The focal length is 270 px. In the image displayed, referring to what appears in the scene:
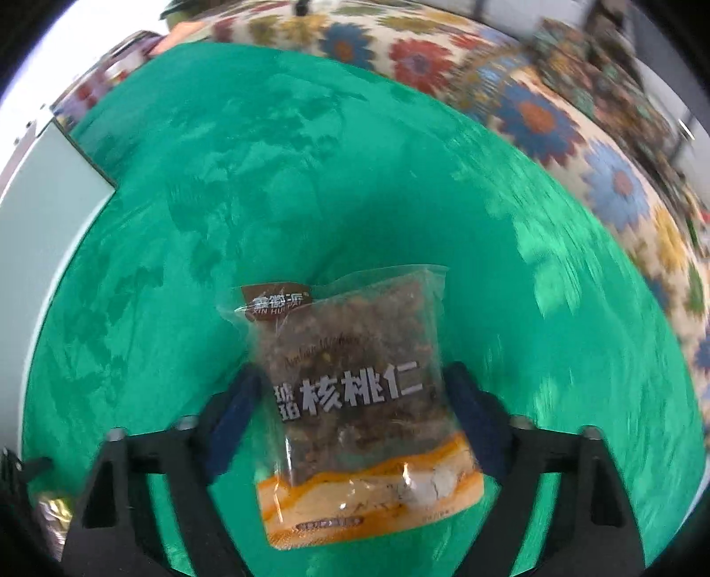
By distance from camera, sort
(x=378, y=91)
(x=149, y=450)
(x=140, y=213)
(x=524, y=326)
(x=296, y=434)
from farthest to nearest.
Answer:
(x=378, y=91), (x=140, y=213), (x=524, y=326), (x=296, y=434), (x=149, y=450)

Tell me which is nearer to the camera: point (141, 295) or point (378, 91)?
point (141, 295)

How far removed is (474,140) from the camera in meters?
0.160

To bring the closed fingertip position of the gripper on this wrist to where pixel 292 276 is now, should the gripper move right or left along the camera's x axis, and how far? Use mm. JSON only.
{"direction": "left", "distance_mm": 30}

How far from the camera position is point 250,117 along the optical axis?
173 mm

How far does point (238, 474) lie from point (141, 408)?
0.069 metres

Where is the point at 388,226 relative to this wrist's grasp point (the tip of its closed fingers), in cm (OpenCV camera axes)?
(1.8, -7.1, 1.0)

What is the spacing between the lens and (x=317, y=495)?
8.6 cm

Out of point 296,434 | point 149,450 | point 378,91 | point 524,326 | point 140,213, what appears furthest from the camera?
point 378,91

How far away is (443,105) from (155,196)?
0.761 ft

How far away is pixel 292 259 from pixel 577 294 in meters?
0.170

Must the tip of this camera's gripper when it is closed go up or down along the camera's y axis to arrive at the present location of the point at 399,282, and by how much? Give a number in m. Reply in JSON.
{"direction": "up", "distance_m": 0.041}

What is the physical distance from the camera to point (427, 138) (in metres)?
0.160

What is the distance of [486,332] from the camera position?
122 mm

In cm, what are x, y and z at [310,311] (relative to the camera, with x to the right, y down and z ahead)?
(-1.6, 0.8, 10.9)

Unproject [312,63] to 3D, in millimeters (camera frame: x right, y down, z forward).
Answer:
(-39, -228, 199)

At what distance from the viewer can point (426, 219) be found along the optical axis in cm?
14.1

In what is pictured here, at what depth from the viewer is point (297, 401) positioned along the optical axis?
101 mm

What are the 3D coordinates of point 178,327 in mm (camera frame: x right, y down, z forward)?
(-93, 19, 126)

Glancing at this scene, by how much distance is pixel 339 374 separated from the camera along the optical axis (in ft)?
0.340

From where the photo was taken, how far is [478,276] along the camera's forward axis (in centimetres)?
13.0

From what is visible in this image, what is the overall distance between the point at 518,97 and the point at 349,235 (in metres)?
0.430

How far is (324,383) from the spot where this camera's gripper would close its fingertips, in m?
0.029

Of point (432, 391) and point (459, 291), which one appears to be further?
point (459, 291)

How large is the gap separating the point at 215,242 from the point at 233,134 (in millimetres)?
96

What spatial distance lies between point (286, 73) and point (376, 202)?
18.5 centimetres
